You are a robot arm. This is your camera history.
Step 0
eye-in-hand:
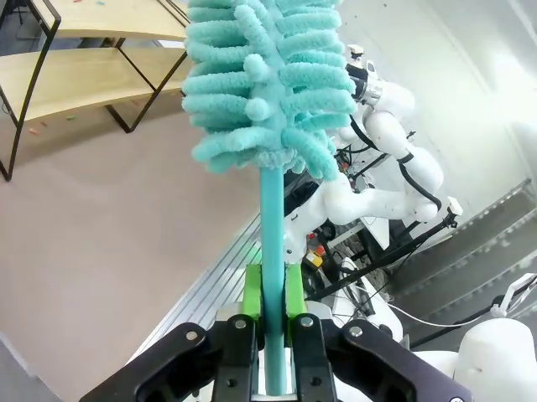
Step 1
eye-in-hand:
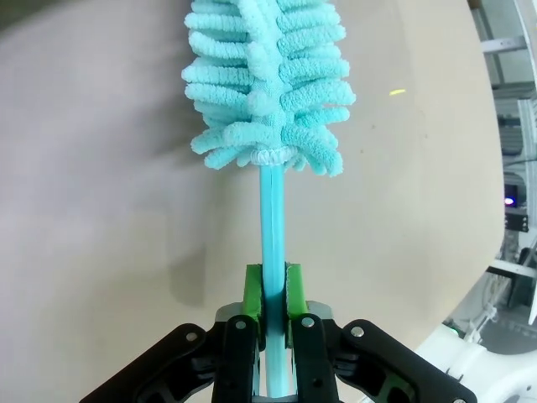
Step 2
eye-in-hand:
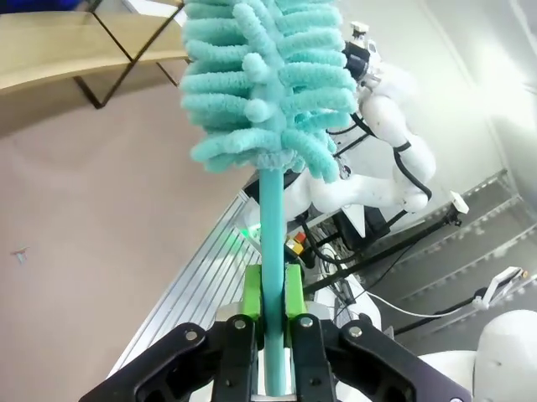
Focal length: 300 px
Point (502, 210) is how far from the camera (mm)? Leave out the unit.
2905

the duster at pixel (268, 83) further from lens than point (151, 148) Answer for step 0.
No.

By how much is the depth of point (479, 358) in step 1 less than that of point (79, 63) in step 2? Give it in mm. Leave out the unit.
69

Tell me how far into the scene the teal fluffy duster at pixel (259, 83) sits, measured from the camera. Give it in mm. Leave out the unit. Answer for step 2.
110

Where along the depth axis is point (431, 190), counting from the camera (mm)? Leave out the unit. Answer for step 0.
955

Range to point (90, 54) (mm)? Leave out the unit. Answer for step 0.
597

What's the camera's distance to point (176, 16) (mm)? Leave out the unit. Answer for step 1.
165

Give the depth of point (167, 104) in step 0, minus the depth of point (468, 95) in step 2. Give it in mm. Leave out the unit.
-1889

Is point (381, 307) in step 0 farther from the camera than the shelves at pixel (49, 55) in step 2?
Yes.

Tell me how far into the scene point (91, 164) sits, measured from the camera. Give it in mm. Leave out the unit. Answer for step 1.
158

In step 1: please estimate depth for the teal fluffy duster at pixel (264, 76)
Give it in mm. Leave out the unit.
111

